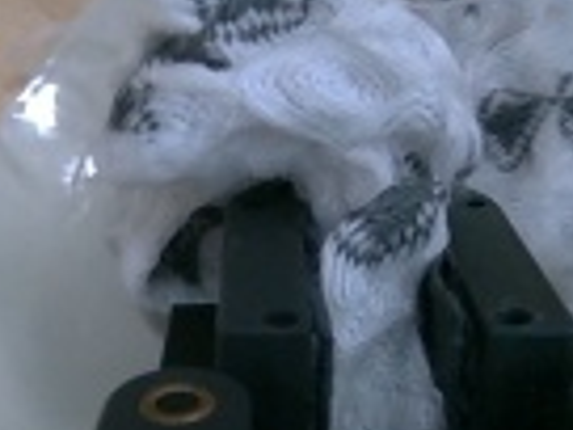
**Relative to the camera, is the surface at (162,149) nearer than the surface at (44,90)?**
Yes.

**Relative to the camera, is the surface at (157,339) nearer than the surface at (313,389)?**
No.

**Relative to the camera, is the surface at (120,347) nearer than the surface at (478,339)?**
No.

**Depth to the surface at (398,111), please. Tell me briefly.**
I'd estimate 91 mm.

